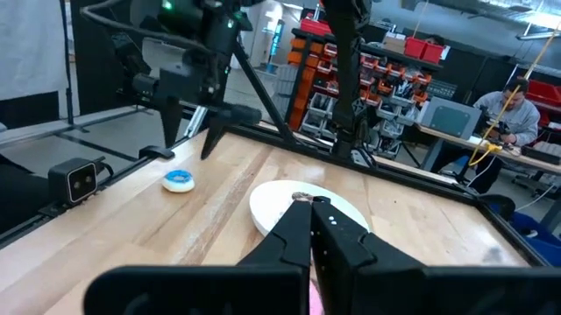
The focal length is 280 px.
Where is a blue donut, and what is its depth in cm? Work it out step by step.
Pixel: (180, 176)
Opposite edges: (166, 176), (191, 176)
Span in pixels = 191 - 166 = 25 px
Physical span ≈ 3.8 cm
Depth = focal length * physical span / span in pixels = 280 * 3.8 / 25 = 42.6 cm
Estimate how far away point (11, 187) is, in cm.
37.0
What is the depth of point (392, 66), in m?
2.011
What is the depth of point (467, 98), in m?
3.600
